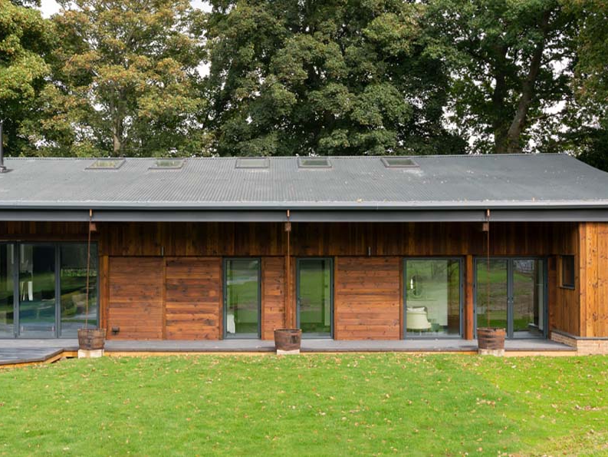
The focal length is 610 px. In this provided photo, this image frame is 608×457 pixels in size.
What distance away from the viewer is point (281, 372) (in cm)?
942

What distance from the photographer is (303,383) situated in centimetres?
873

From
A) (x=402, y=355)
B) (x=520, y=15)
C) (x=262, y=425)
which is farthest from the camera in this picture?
(x=520, y=15)

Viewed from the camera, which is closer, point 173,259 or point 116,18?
point 173,259

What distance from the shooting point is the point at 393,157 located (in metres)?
15.2

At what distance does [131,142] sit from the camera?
903 inches

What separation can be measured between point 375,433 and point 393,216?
16.3ft

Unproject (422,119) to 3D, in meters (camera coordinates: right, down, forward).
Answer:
(4.40, -4.07, 23.07)

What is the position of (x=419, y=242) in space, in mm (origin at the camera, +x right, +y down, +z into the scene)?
(2259, 272, 12146)

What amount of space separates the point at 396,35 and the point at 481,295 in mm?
11981

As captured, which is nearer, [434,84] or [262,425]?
[262,425]

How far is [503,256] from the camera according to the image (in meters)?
12.3

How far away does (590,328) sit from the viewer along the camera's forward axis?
11014 mm

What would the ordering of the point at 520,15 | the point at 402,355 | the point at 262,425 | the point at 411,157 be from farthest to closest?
the point at 520,15 > the point at 411,157 > the point at 402,355 > the point at 262,425

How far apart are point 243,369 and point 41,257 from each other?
5013 millimetres

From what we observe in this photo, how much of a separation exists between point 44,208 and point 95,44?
1425 cm

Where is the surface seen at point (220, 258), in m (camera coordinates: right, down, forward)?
(-1.65, 0.59, 12.04)

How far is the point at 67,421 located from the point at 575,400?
6375 mm

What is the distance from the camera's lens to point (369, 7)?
2170 centimetres

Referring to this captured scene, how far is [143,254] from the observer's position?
11908mm

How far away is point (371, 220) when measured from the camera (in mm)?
10994

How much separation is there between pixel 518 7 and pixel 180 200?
49.3 ft

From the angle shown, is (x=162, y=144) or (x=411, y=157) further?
(x=162, y=144)
